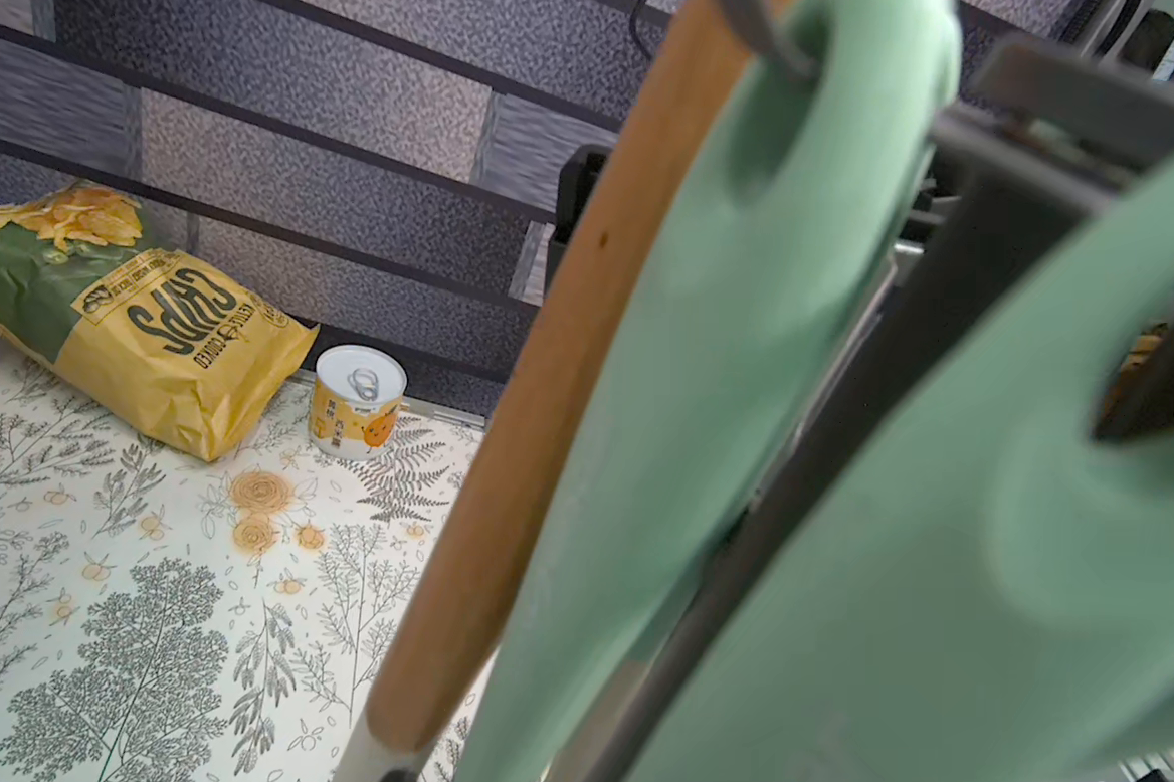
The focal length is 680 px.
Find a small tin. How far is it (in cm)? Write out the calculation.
Location: (361, 379)
Endpoints: (313, 393), (397, 412)
Apparent span = √((397 - 313)² + (412 - 393)²) = 86 px
True span ≈ 6.8 cm
Depth = focal length · true span / apparent span = 680 · 6.8 / 86 = 53.8 cm
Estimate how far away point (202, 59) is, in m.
0.562
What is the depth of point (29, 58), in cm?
56.0
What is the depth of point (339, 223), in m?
0.641
